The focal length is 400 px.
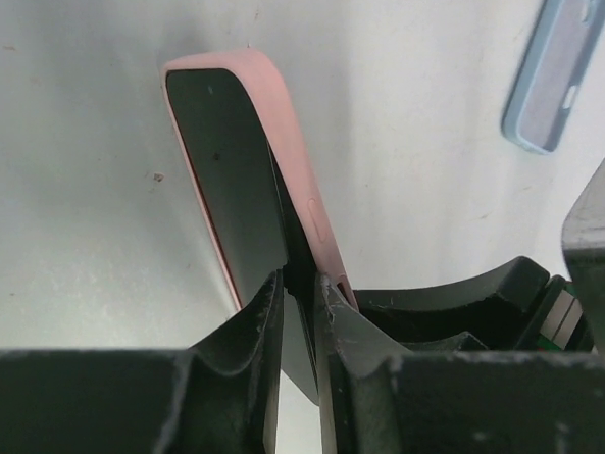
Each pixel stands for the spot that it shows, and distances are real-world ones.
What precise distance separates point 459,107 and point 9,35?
0.253 meters

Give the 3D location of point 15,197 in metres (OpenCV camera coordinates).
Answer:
(-0.110, -0.011, 0.151)

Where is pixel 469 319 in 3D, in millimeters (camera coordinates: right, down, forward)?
(57, 31, 134)

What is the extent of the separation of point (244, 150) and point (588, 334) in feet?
0.400

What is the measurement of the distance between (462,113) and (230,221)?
19.4cm

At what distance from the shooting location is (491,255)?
35.8cm

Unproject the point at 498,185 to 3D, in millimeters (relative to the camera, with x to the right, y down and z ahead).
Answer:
(164, -35, 332)

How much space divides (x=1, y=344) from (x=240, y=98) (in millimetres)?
142

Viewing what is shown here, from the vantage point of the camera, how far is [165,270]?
193mm

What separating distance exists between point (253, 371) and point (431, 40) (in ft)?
0.801

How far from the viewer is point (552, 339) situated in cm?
11.3

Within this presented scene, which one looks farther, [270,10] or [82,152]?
[270,10]

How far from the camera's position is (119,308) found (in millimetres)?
186

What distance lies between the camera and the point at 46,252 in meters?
0.162

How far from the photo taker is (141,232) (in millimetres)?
181

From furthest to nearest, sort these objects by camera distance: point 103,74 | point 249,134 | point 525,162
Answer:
point 525,162 → point 103,74 → point 249,134

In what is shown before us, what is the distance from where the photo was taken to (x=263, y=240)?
6.34 inches

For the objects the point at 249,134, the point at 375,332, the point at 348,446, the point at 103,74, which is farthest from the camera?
the point at 103,74

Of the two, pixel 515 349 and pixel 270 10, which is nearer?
pixel 515 349

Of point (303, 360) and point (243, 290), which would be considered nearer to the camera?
point (303, 360)

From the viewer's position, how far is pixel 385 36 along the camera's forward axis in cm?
22.5

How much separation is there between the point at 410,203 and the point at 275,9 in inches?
6.02

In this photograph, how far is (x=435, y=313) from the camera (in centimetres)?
14.4
